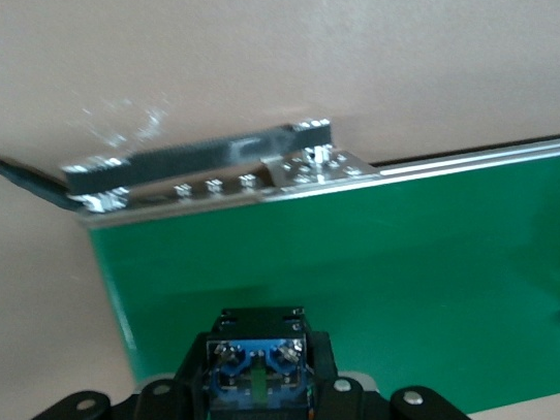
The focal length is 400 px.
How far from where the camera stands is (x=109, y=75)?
0.215 meters

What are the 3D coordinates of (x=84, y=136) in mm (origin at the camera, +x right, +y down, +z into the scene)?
(-109, -41, 224)

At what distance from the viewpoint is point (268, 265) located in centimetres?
18.8

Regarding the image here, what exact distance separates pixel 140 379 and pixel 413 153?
20.4cm

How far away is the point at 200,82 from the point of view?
22.2 cm

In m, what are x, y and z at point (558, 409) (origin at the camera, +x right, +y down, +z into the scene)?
(0.243, 0.174, 0.344)

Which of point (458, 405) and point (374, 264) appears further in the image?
point (458, 405)

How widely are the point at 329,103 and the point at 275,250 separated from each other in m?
0.100

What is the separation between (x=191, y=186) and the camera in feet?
0.611

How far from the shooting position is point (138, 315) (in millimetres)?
191

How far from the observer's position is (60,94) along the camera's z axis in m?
0.216

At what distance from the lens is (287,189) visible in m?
0.182

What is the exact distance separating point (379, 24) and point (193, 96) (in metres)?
0.113

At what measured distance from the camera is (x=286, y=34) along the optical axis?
0.220 metres

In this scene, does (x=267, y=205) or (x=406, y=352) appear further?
(x=406, y=352)

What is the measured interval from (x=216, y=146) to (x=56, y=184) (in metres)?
0.107

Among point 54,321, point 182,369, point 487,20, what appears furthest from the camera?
point 54,321

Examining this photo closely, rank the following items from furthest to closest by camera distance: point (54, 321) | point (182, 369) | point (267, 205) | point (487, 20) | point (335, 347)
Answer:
1. point (54, 321)
2. point (487, 20)
3. point (335, 347)
4. point (267, 205)
5. point (182, 369)

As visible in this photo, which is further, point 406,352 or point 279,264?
point 406,352

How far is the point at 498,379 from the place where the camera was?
223mm

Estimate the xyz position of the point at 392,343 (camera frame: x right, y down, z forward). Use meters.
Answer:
(0.059, 0.070, 0.209)

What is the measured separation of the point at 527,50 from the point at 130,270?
26.0cm

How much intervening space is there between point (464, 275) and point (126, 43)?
0.701 ft
